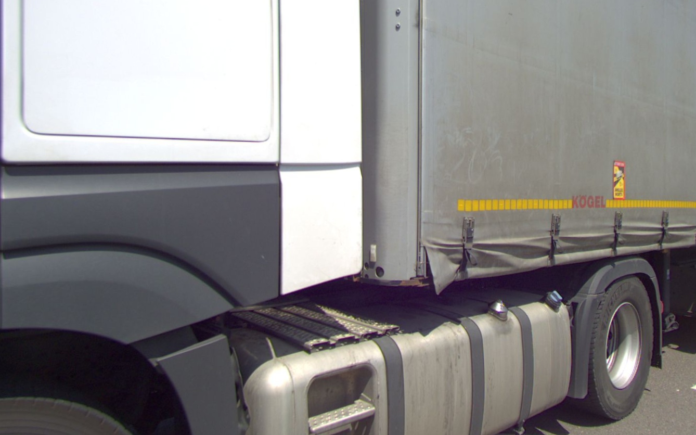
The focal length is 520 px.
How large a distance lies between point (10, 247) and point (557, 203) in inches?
98.8

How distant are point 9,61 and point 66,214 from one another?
1.27 ft

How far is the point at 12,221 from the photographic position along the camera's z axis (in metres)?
1.31

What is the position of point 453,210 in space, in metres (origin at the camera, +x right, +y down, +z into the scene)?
(0.48, -0.03, 2.31)

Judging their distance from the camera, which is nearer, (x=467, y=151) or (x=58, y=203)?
(x=58, y=203)

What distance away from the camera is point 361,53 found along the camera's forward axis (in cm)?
190

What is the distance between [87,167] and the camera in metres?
1.43

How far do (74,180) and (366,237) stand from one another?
154 cm

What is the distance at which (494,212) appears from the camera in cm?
268

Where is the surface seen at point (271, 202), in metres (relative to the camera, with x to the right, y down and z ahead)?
(-0.25, -0.05, 1.68)

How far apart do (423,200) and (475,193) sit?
0.51m

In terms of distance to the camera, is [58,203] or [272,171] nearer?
[58,203]

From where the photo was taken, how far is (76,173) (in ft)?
4.65

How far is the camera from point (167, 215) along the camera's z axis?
5.00ft

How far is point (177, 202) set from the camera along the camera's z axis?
1544 mm

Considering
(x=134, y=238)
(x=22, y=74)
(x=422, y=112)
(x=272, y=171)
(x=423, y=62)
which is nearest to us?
(x=22, y=74)

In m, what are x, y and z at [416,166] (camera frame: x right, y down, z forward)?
(0.33, -0.23, 2.40)

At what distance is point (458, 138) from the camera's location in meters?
2.25

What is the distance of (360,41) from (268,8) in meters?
0.41

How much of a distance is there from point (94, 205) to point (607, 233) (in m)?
2.96

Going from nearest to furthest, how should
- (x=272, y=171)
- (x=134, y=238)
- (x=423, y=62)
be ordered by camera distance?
(x=134, y=238) → (x=272, y=171) → (x=423, y=62)

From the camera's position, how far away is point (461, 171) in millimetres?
2265

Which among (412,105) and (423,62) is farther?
(423,62)
